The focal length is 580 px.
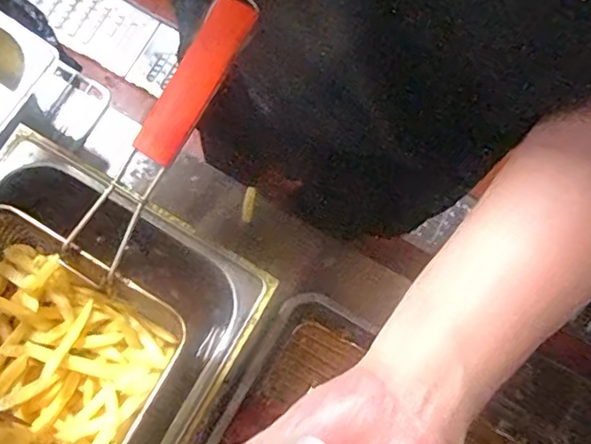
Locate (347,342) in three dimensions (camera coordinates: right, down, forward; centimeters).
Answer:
(5.4, 13.8, 68.1)

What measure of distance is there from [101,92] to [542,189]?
1.674 feet

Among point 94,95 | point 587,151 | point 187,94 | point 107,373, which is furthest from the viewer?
point 94,95

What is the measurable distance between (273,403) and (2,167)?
0.39 m

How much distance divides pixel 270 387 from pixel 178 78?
388 mm

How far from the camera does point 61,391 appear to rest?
1.494 feet

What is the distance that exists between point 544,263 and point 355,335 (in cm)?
36.4

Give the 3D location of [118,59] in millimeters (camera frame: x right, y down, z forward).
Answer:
(-494, -451, 1557)

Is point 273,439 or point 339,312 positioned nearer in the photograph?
point 273,439

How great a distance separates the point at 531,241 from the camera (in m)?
0.35

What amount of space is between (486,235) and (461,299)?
44 mm

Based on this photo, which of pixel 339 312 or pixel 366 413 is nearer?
pixel 366 413

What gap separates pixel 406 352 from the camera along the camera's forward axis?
1.054 ft

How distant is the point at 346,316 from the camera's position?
697mm

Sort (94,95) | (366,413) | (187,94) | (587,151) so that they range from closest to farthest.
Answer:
(366,413) < (587,151) < (187,94) < (94,95)

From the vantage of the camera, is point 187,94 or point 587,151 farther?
point 187,94

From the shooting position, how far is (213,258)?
0.52 metres

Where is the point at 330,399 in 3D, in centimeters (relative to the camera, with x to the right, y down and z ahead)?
(1.6, 9.3, 31.1)

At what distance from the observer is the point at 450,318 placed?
33.0 cm

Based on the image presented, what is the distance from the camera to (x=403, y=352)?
0.32 m

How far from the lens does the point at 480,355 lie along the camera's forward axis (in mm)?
323

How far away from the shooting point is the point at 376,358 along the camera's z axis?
32.6cm
